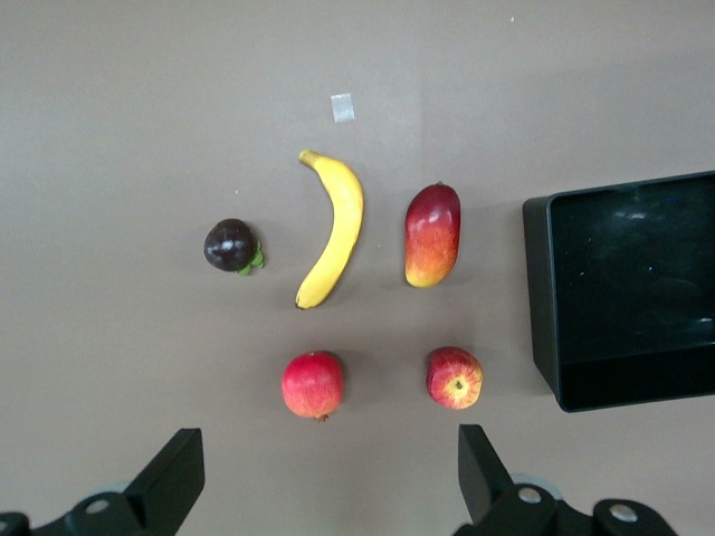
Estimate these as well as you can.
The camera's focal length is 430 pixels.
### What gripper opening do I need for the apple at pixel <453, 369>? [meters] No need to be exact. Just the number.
0.06

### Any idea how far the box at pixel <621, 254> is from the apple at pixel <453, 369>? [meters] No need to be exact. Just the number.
0.26

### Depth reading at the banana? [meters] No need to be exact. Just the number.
0.50

